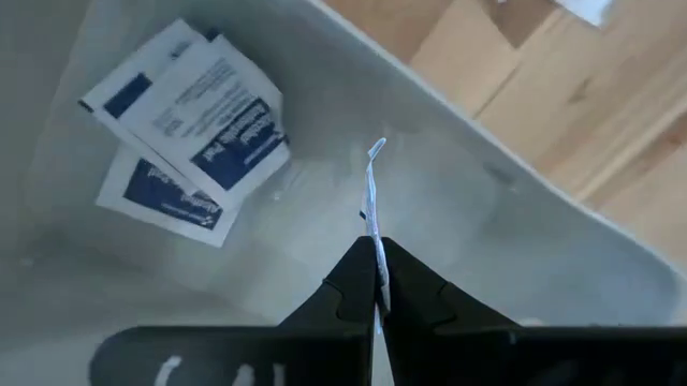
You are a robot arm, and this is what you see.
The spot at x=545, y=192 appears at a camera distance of 17.5 centimetres.
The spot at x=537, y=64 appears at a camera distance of 14.5 centimetres.
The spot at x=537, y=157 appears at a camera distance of 16.5 centimetres.
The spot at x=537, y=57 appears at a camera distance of 14.4 centimetres.
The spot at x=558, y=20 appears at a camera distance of 13.8 centimetres.
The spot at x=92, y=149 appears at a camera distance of 13.0 centimetres.
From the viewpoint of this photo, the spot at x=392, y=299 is 8.0 centimetres away.
